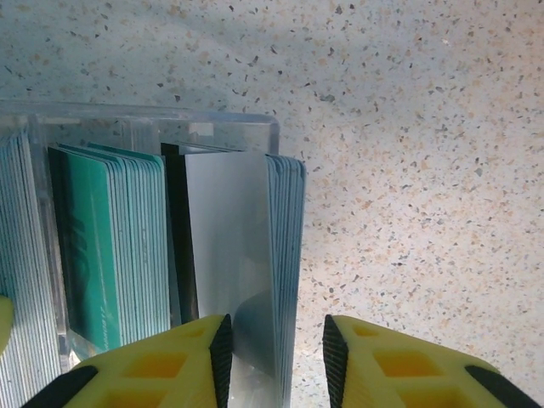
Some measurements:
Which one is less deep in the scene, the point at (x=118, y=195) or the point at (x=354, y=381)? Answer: the point at (x=354, y=381)
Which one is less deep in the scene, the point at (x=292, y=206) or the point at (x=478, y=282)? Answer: the point at (x=292, y=206)
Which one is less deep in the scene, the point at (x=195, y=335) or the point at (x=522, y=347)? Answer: the point at (x=195, y=335)
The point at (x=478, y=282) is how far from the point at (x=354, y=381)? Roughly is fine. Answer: 0.19 m
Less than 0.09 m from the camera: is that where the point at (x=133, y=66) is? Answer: no
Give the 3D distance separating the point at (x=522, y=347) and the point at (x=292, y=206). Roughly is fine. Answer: 0.25 m
